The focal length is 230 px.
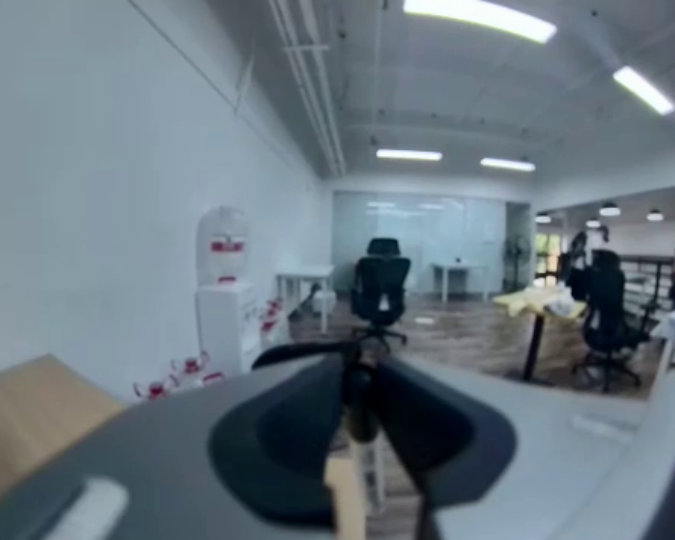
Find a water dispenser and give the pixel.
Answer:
(223,285)

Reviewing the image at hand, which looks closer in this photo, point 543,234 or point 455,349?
point 455,349

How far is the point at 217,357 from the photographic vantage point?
133.9 centimetres

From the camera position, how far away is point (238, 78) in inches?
54.78

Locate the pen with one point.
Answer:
(358, 408)

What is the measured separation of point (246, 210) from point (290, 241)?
1.277 metres

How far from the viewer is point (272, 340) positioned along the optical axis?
1.673m

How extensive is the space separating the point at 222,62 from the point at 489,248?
5797 millimetres

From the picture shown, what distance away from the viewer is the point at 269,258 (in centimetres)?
242.5

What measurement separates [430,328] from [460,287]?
2.541m

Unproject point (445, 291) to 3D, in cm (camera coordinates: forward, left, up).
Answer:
(431.0, -215.2, -47.5)

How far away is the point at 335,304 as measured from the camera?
13.300 feet

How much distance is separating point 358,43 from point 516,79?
2453 millimetres

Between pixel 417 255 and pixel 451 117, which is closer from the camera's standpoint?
pixel 451 117

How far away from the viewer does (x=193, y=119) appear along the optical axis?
105.4 centimetres

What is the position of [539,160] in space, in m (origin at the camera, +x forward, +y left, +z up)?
(3.992, -4.942, 2.602)

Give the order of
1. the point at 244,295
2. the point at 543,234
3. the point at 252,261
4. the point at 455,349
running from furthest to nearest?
the point at 543,234 → the point at 455,349 → the point at 252,261 → the point at 244,295

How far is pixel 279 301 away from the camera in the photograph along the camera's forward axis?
2.320 m

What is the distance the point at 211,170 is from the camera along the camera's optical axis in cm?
132.7
